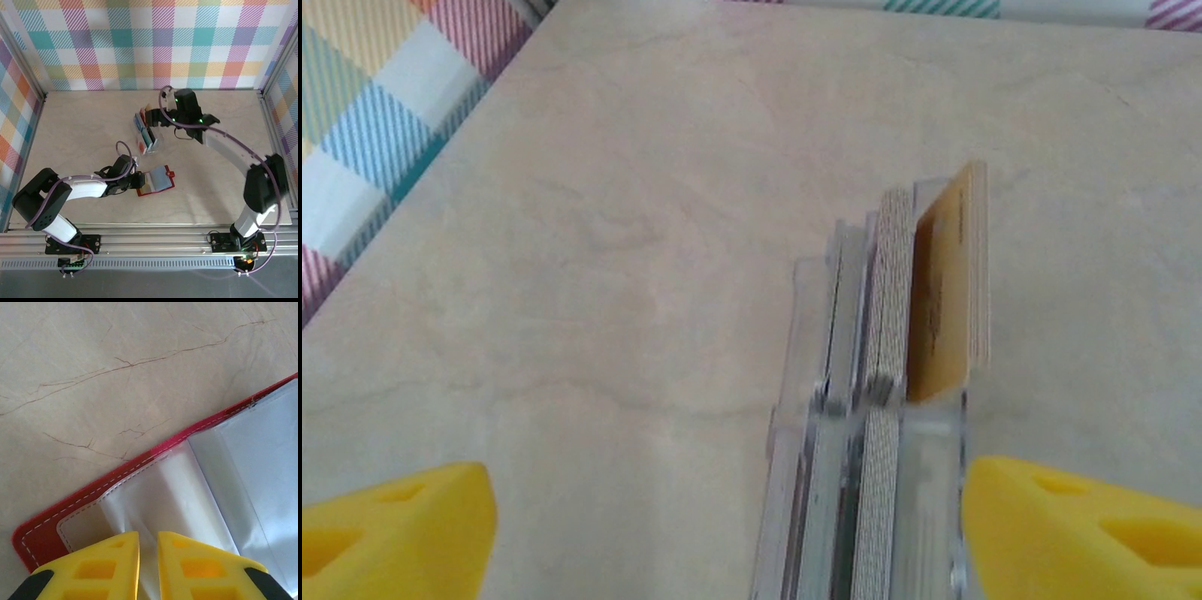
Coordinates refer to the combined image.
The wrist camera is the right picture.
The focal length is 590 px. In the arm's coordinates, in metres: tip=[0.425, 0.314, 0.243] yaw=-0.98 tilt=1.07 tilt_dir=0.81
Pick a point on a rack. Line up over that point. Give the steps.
Rack: pixel (844, 508)
Going straight down, the gripper lands at: (866, 569)
Gap right in the picture ~ -0.010 m
Gap up in the picture ~ 0.023 m
Picture right, in the arm's axes = (cos(yaw), sin(yaw)) = (cos(-0.98), sin(-0.98)) = (0.557, -0.830)
Picture up, in the arm's axes = (-sin(yaw), cos(yaw)) = (0.830, 0.557)
Move = gap right * picture right + gap up * picture up = -0.010 * (0.557, -0.830) + 0.023 * (0.830, 0.557) = (0.014, 0.021) m
New position = tip + move = (0.425, 0.314) + (0.014, 0.021) = (0.439, 0.335) m
Distance to move = sqrt(0.014**2 + 0.021**2) = 0.025 m
Lined up to begin with (within 0.02 m)? 0.025 >= 0.02, so no
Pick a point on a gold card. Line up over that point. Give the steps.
Gold card: pixel (945, 301)
Going straight down, the gripper lands at: (866, 569)
Gap right in the picture ~ 0.044 m
Gap up in the picture ~ 0.090 m
Picture right, in the arm's axes = (cos(yaw), sin(yaw)) = (cos(-0.98), sin(-0.98)) = (0.557, -0.830)
Picture up, in the arm's axes = (-sin(yaw), cos(yaw)) = (0.830, 0.557)
Move = gap right * picture right + gap up * picture up = 0.044 * (0.557, -0.830) + 0.090 * (0.830, 0.557) = (0.099, 0.014) m
New position = tip + move = (0.425, 0.314) + (0.099, 0.014) = (0.524, 0.328) m
Distance to move = sqrt(0.099**2 + 0.014**2) = 0.100 m
Lined up to begin with (within 0.02 m)? 0.100 >= 0.02, so no
